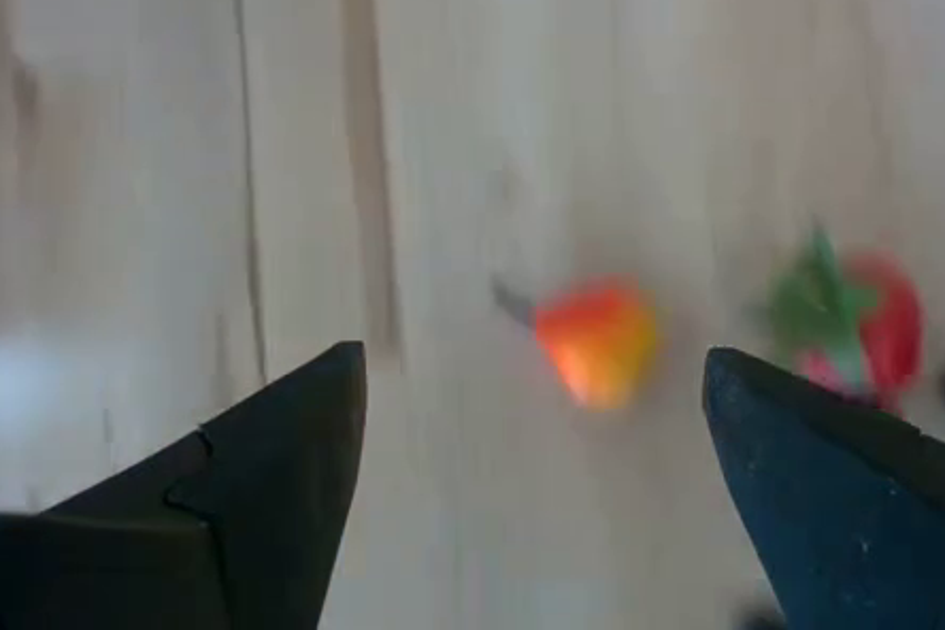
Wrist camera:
Input: If the small orange fruit at x=597, y=337 were spun around to face directly away from the strawberry at x=846, y=324, which side of the picture would it be facing, right or left?
Output: Left
Input: If the picture were mirrored vertically, on which side of the small orange fruit at x=597, y=337 would the strawberry at x=846, y=324 show up, left or right?
Output: Right
